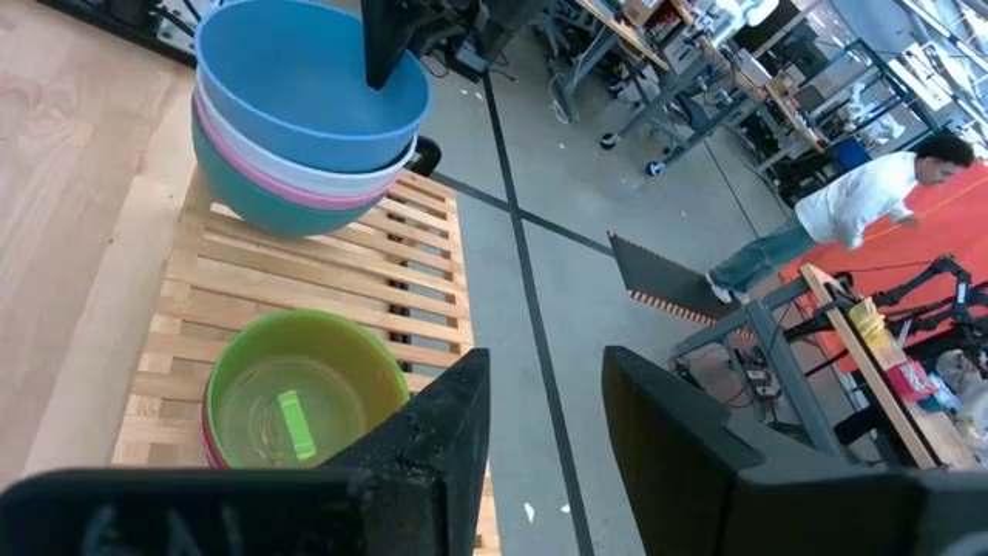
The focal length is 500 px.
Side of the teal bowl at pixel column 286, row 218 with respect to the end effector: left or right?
left
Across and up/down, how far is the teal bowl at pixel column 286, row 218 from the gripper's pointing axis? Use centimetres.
15.5 centimetres to the left, then 2.3 centimetres down
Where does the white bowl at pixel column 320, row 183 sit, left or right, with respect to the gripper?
left
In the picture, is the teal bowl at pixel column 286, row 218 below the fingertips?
no
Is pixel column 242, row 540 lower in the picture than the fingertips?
yes
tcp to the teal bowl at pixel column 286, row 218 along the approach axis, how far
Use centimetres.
23.8 centimetres
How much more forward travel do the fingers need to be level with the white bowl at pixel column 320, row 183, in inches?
8.6 inches
